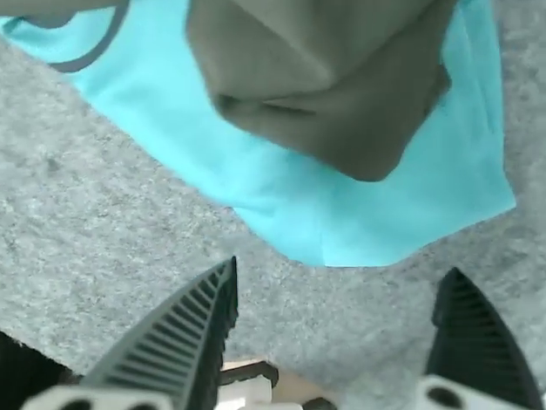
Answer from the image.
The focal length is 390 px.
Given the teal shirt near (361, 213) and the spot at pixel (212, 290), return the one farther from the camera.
the teal shirt near (361, 213)

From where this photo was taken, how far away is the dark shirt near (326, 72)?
11.4 cm

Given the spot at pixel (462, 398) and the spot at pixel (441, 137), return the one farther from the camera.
the spot at pixel (441, 137)

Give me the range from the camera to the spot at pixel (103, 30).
14.2 cm

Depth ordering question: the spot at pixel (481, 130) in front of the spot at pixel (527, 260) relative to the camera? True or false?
true

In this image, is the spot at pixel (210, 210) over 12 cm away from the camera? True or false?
true

